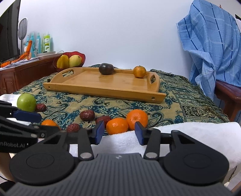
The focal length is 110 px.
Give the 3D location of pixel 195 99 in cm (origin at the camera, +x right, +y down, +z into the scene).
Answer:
(25.0, 1.2, 30.7)

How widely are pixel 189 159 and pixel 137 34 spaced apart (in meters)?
0.809

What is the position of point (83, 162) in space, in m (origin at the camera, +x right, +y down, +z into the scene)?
(-0.019, 0.035, 0.050)

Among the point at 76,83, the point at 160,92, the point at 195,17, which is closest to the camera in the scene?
the point at 160,92

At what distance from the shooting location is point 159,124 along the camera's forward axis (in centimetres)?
20.4

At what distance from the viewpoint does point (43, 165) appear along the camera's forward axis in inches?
1.56

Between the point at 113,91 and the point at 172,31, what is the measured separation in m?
0.695

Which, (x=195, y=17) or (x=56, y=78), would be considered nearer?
(x=56, y=78)

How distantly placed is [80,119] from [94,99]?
8.0 centimetres

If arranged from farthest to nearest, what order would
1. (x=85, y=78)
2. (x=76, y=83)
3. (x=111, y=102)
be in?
(x=85, y=78)
(x=76, y=83)
(x=111, y=102)

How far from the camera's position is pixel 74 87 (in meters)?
0.299

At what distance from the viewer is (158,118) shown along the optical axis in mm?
222

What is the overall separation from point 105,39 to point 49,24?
2.036 feet

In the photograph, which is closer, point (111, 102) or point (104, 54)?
point (111, 102)

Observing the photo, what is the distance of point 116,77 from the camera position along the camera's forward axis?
1.434 feet

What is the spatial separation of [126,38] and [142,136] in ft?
2.532

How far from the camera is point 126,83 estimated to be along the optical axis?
1.225ft

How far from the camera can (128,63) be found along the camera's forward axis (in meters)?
0.795

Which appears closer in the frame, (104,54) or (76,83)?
(76,83)

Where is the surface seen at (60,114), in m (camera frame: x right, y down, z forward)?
(-0.134, 0.041, 0.232)

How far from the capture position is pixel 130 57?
773 millimetres

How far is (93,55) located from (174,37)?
621 mm

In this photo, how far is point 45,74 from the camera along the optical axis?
620mm
